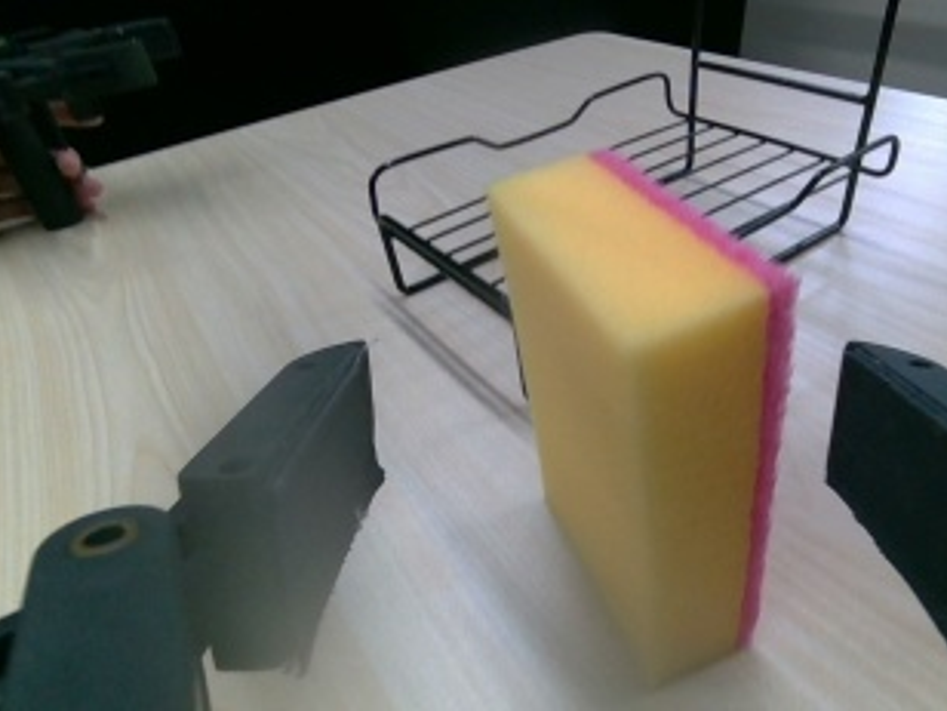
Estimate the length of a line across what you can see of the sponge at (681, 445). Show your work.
Real size ≈ 12.0 cm
Edge pixels: (627, 162), (722, 658)
Size in pixels = √((722 − 627)² + (658 − 162)²) = 505 px
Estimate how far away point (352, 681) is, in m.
0.172
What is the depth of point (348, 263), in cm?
35.3
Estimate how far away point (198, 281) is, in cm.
35.3
